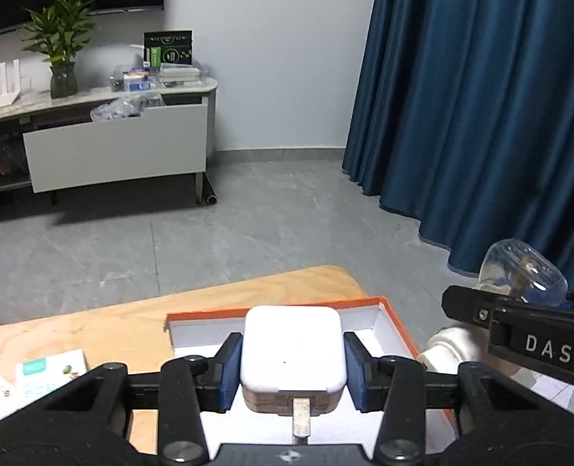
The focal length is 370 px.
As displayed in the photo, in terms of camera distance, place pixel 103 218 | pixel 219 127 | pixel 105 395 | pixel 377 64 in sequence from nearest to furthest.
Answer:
pixel 105 395 → pixel 103 218 → pixel 377 64 → pixel 219 127

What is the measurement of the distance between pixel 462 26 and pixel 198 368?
1.422m

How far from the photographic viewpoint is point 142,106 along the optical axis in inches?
42.31

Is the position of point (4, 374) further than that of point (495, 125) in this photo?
No

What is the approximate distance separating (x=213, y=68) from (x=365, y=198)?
2.936 ft

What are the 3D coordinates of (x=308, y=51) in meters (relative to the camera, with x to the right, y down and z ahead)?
(0.098, -0.847, 1.559)

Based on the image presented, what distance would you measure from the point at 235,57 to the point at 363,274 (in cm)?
107.6

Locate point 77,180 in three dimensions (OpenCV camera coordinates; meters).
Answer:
(-0.685, -0.181, 1.059)

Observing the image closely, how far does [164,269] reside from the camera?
1059 millimetres

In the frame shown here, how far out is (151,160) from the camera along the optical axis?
1.129m

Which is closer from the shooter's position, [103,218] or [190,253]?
[190,253]

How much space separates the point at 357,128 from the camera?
165.7cm

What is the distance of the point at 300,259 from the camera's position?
1184mm

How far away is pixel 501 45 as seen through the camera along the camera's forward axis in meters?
0.926

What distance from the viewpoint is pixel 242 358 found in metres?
0.130

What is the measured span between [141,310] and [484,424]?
1.306ft

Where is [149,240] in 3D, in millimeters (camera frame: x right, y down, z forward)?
(-460, 22, 1175)

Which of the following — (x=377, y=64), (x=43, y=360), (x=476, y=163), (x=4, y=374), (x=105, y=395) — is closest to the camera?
(x=105, y=395)

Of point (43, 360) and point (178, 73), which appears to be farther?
point (178, 73)

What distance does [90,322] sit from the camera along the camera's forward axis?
1.210ft

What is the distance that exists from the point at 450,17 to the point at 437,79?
0.256 metres

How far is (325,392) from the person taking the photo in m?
0.119

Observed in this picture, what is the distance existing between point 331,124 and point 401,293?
1055 millimetres
